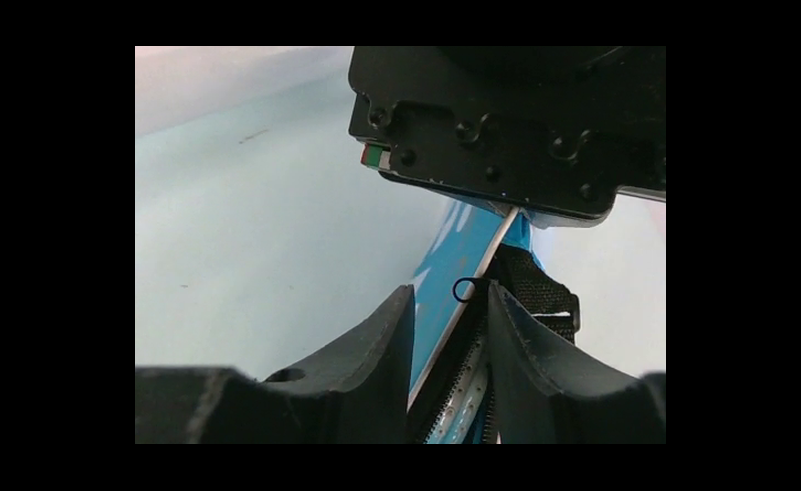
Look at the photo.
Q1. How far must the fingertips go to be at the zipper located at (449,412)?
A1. It measures 3.9cm.

